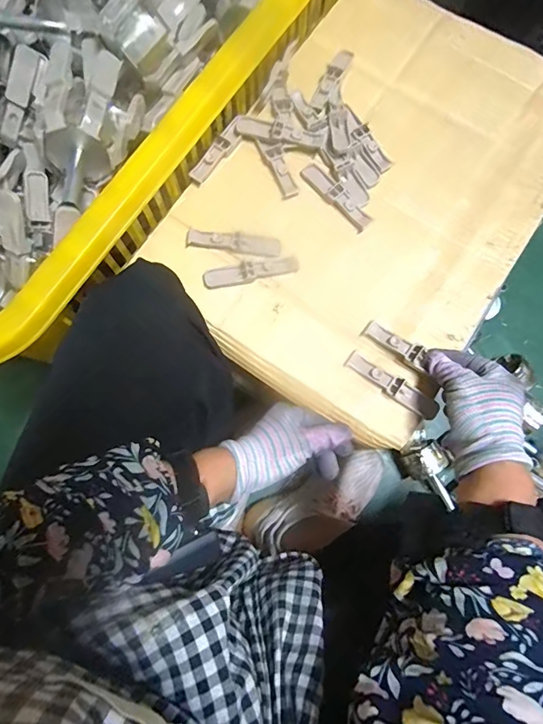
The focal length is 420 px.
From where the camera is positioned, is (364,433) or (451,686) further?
(364,433)

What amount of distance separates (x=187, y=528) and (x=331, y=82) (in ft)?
1.648

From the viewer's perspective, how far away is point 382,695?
28.0 centimetres

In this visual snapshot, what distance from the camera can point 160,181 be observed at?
369 mm

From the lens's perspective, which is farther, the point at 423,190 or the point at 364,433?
the point at 423,190

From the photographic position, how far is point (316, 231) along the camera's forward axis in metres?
0.459

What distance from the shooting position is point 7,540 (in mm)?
268

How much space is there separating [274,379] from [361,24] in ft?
1.468

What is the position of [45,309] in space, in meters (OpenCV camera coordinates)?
(-0.180, -0.042, 0.335)

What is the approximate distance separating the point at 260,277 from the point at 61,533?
0.951 feet

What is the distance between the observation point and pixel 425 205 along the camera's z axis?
47.2cm

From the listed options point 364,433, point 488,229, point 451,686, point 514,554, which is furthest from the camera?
point 488,229

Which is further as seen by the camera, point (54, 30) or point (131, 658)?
point (54, 30)

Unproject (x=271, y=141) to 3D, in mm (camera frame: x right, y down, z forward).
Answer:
(0, -244, 465)

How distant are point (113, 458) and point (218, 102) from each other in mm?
324

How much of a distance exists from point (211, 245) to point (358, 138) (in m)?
0.205

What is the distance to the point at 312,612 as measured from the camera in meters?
0.372

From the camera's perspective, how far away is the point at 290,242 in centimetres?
45.4

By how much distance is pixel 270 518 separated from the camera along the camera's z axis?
1.997 ft

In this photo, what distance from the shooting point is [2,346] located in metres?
0.327

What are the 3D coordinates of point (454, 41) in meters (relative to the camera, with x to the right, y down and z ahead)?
(0.222, -0.389, 0.510)

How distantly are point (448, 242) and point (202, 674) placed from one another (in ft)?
1.501

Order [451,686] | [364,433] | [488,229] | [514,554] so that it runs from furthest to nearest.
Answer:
[488,229] > [364,433] > [514,554] > [451,686]
